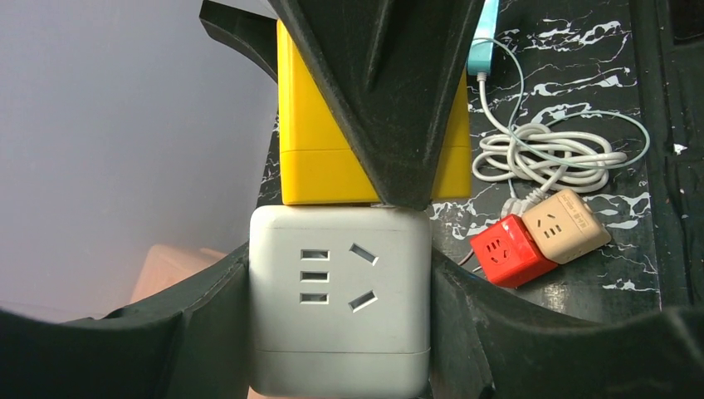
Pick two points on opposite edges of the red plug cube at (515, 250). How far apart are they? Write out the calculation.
Physical size ≈ 6.0 cm
Opposite edges: (484, 270), (533, 240)
Apparent size = √((533 − 484)² + (270 − 240)²) = 57 px
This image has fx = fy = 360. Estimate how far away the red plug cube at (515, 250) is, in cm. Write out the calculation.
Depth = focal length × physical size / apparent size = 360 × 6.0 / 57 = 37.9 cm
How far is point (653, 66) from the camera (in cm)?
40.9
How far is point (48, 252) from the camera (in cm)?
55.6
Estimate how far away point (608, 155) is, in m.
0.366
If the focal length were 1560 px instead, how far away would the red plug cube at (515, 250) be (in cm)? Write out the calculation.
Depth = focal length × physical size / apparent size = 1560 × 6.0 / 57 = 164.2 cm
